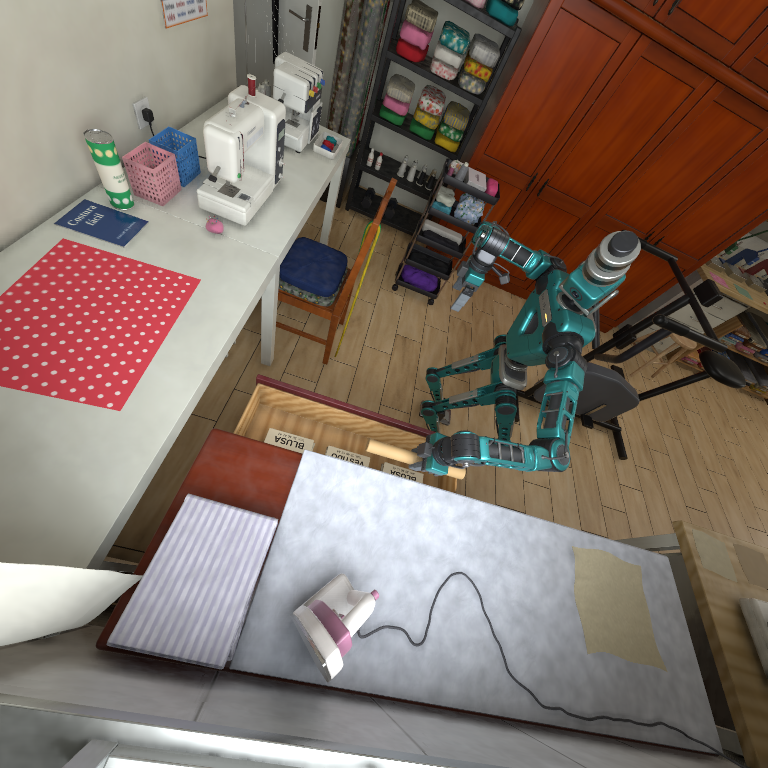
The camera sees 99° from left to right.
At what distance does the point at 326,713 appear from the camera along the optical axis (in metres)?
0.55

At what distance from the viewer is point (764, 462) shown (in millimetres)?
2989

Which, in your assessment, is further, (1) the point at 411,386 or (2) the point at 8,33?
(1) the point at 411,386

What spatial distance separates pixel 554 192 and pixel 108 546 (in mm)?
2966

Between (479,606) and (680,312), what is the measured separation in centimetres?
338.3

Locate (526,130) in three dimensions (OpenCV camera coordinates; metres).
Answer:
(0.907, -1.613, 2.063)

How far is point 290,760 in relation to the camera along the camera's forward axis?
0.39 metres

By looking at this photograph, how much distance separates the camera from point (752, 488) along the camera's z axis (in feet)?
8.99

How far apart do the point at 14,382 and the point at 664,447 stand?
12.173 feet

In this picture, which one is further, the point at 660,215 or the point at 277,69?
the point at 660,215

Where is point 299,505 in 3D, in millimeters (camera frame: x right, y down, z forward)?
(-211, 303, 809)

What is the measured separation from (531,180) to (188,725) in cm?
291.6

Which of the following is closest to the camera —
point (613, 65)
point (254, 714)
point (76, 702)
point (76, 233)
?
point (76, 702)

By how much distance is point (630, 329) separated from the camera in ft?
5.67

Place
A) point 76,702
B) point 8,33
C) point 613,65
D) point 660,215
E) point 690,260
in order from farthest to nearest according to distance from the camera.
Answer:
1. point 690,260
2. point 660,215
3. point 613,65
4. point 8,33
5. point 76,702

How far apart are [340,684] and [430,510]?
42.0 cm

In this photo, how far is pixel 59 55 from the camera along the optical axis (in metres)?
0.90

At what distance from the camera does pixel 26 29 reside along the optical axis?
81.5 cm

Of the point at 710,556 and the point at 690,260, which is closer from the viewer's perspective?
the point at 710,556

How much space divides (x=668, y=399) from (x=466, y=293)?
316.7 cm

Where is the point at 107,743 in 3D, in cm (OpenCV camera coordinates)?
(-29.9, 38.9, 35.1)

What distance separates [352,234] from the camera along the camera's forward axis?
107.81 inches

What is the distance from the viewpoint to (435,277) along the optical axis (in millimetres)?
2547
